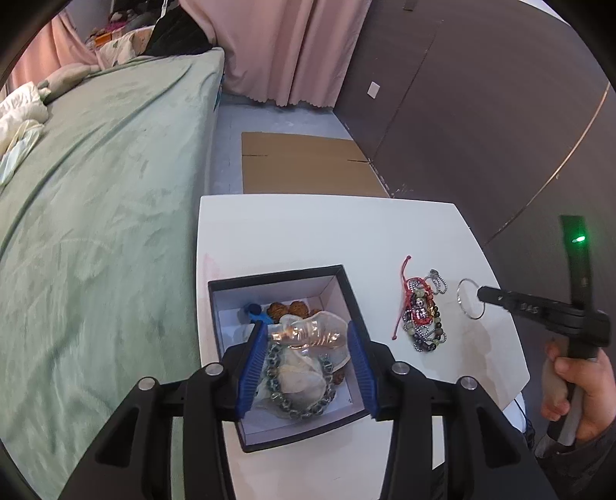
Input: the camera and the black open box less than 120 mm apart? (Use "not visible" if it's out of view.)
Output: No.
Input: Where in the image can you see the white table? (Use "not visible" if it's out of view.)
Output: (308, 231)
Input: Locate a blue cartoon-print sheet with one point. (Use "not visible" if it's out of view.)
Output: not visible
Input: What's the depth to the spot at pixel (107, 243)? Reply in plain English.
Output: The range from the camera to the spot at pixel (107, 243) is 199 mm.
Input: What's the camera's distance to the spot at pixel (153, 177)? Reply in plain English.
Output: From where the picture was taken, the spot at pixel (153, 177) is about 267 mm away.
